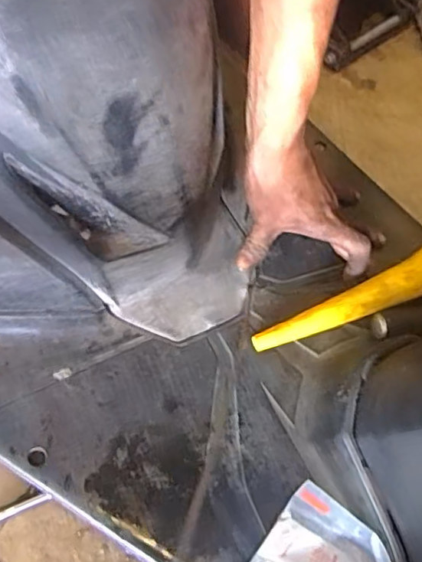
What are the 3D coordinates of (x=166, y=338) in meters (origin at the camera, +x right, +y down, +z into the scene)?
(-0.035, 0.046, 0.445)

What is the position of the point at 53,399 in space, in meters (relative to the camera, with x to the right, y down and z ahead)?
(-0.116, 0.087, 0.409)

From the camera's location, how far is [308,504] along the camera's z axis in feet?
1.17

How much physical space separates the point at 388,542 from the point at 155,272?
254 mm

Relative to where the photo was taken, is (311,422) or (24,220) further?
(311,422)

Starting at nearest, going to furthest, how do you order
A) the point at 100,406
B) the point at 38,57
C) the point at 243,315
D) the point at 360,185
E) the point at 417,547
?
the point at 38,57, the point at 417,547, the point at 100,406, the point at 243,315, the point at 360,185

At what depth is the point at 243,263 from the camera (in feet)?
1.56

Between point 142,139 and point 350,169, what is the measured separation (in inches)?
10.61

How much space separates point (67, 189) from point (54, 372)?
0.508ft

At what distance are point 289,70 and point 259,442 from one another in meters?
0.27

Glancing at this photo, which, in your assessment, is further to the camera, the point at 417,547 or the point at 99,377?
the point at 99,377

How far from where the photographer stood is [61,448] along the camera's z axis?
0.40 m

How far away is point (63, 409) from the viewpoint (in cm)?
40.9

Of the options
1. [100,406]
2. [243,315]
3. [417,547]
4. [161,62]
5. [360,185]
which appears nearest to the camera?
[161,62]

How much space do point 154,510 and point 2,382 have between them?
0.14m

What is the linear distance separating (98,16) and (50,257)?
15.6 cm

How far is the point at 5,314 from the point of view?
0.41 meters

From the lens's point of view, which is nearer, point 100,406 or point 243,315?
point 100,406

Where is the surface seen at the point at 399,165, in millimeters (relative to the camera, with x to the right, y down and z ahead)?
(317, -195, 933)

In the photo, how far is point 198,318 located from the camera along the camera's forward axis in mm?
456

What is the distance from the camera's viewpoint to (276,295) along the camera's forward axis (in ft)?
1.56

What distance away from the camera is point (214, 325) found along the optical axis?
45.7cm

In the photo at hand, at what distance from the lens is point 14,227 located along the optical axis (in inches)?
13.29
